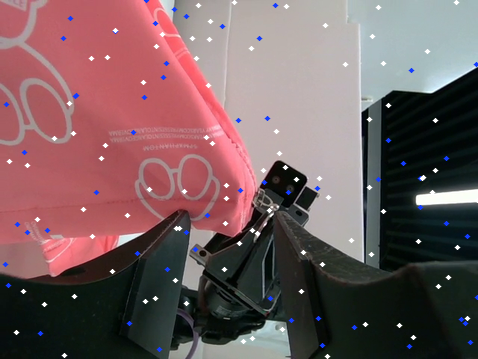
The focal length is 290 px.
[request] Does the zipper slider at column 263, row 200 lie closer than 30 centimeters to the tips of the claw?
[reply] Yes.
